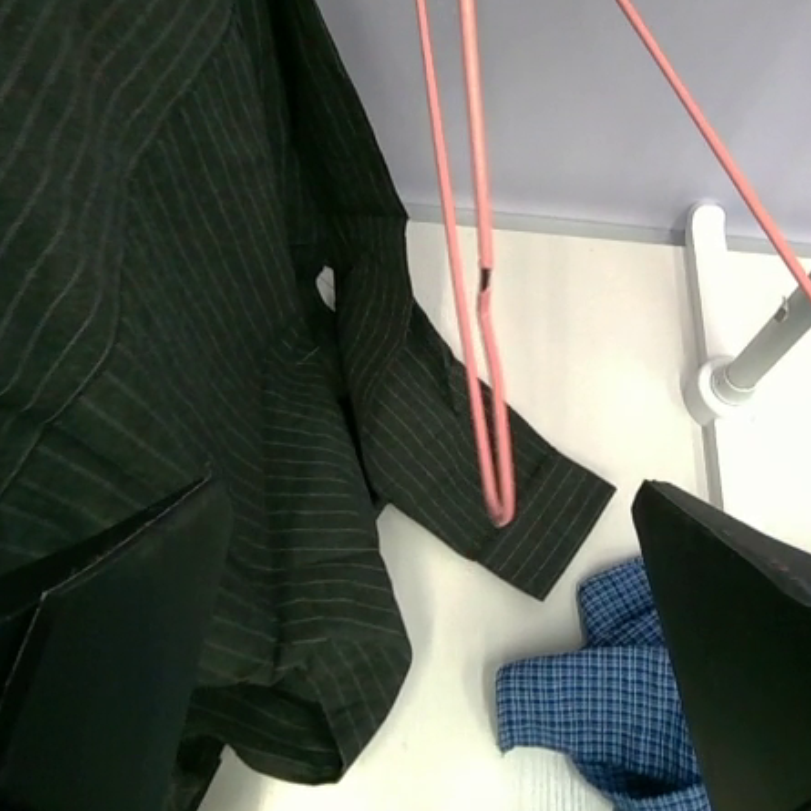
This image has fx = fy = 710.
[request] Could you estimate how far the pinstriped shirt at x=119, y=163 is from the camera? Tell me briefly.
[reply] I'd estimate 26.7 centimetres.
